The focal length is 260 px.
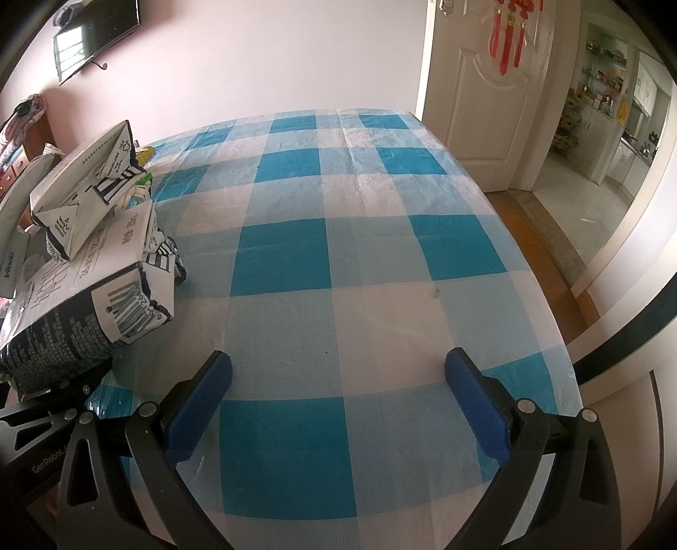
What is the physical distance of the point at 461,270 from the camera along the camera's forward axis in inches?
5.78

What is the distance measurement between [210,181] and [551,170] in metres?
2.679

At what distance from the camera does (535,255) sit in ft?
3.302

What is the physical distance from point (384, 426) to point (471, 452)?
0.044 metres

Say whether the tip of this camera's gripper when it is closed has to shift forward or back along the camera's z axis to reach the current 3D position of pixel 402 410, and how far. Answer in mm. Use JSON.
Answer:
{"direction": "back", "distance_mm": 28}

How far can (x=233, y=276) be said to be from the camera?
0.144 m

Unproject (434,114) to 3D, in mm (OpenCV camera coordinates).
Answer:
(357, -629, 804)

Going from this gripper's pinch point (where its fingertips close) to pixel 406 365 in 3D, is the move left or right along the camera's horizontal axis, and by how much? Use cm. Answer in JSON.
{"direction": "right", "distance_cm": 2.9}

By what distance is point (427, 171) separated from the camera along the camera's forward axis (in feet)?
0.706

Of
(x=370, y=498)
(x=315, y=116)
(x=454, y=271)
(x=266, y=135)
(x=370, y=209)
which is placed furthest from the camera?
(x=315, y=116)

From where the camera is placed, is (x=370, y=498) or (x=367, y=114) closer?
(x=370, y=498)

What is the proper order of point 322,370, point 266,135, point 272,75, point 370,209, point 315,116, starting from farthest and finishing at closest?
point 272,75, point 315,116, point 266,135, point 370,209, point 322,370

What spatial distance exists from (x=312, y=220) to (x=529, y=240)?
132.8 centimetres

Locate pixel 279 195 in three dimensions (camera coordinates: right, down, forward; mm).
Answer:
(-48, -65, 189)

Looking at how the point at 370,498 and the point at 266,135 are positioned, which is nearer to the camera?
the point at 370,498

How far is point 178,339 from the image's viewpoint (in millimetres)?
119

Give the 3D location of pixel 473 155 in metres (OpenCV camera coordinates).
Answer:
(0.624, -0.585, 1.015)

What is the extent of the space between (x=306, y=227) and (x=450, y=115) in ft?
3.316

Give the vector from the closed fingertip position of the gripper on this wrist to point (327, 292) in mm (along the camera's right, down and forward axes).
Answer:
(-8, -30, 8)

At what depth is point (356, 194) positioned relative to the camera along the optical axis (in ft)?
0.621

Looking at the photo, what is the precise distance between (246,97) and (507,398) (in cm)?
144.3

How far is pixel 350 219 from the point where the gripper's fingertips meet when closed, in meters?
0.088

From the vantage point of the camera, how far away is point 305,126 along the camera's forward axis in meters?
0.278

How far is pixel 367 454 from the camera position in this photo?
90 mm

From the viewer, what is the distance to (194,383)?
0.076 meters

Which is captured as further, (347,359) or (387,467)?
(347,359)

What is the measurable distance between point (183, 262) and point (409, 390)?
155 millimetres
